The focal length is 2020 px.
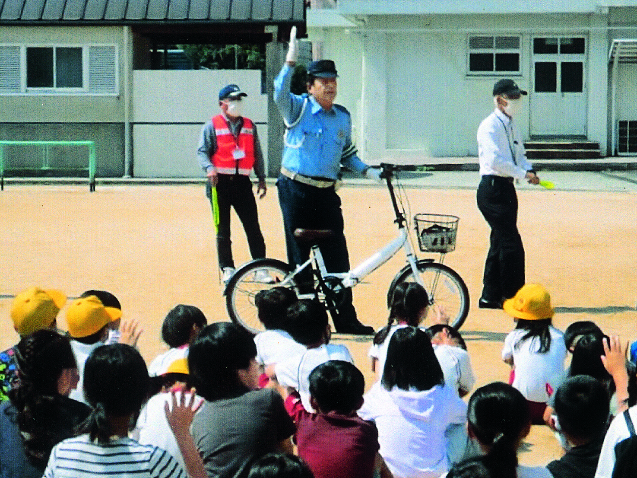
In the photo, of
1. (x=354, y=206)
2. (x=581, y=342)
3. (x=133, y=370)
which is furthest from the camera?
(x=354, y=206)

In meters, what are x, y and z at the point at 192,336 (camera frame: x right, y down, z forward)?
(-0.56, 0.43, 8.97)

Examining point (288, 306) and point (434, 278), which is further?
point (434, 278)

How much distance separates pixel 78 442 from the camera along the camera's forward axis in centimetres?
578

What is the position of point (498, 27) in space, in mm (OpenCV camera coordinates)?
(4186, -4924, 46967)

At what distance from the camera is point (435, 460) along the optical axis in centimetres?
784

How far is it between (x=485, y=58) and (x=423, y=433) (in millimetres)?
40061

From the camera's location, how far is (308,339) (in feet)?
30.3

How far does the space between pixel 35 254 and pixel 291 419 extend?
43.1ft

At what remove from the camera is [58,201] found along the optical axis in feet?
100

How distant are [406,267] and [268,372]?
172 inches

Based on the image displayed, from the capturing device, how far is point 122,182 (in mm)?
37971

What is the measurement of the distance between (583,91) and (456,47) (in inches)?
125

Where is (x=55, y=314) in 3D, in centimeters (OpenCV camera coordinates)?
(-113, 32, 868)

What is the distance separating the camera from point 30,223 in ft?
82.0

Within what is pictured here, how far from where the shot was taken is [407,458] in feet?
25.7

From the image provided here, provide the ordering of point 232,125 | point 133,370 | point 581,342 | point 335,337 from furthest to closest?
point 232,125 → point 335,337 → point 581,342 → point 133,370

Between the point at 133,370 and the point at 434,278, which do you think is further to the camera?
the point at 434,278

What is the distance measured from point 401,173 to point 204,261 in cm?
2269

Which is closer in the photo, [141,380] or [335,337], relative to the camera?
[141,380]

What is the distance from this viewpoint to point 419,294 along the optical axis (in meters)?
10.2

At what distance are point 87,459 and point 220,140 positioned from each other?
11.5 meters

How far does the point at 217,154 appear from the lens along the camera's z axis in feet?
56.2
